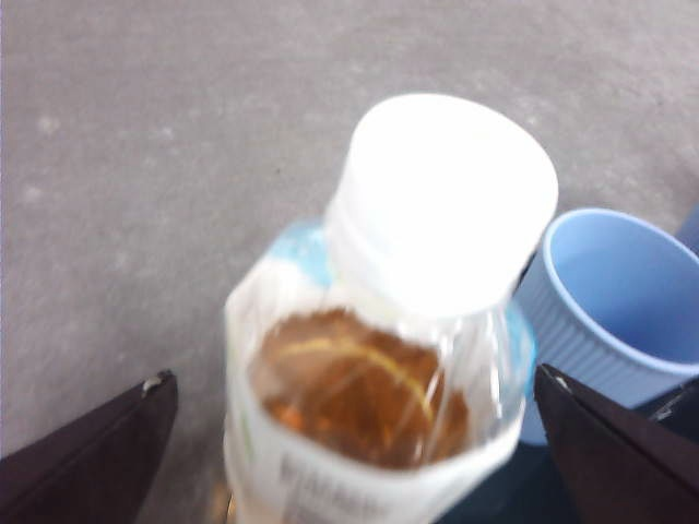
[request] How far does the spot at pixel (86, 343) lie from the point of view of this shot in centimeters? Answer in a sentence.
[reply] The spot at pixel (86, 343) sits 26.3 centimetres from the camera.
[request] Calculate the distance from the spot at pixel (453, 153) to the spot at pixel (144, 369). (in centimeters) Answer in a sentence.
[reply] In the real scene, the spot at pixel (453, 153) and the spot at pixel (144, 369) are separated by 24.0 centimetres, point to point.
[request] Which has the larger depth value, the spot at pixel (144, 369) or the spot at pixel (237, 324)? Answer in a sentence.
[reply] Comparing the spot at pixel (144, 369) with the spot at pixel (237, 324), the object at greater depth is the spot at pixel (144, 369).
